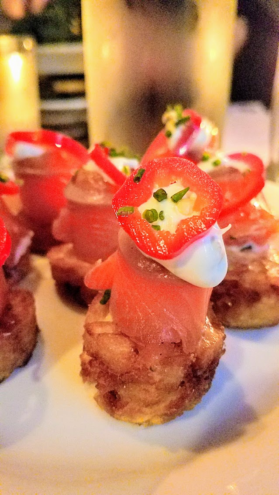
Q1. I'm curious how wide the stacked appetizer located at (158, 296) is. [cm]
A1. Around 3.4 cm

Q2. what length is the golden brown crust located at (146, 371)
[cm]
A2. Around 3.7 cm

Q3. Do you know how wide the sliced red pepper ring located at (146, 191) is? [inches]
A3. Around 1.0 in

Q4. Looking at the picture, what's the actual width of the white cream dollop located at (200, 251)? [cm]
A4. Around 2.1 cm

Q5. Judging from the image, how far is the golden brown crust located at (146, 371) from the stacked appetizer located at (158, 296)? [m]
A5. Around 0.021 m

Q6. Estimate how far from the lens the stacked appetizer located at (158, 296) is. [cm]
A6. Around 15.8 cm

